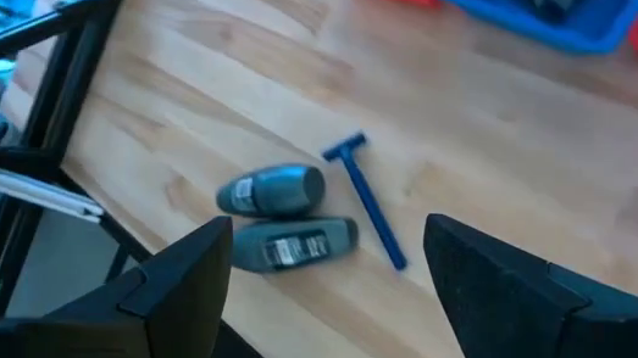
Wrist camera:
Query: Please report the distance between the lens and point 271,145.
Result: 0.377 m.
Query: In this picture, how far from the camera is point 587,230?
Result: 0.270 m.
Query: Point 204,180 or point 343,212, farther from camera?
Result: Point 204,180.
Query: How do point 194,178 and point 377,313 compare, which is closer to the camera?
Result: Point 377,313.
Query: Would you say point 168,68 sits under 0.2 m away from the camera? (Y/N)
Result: N.
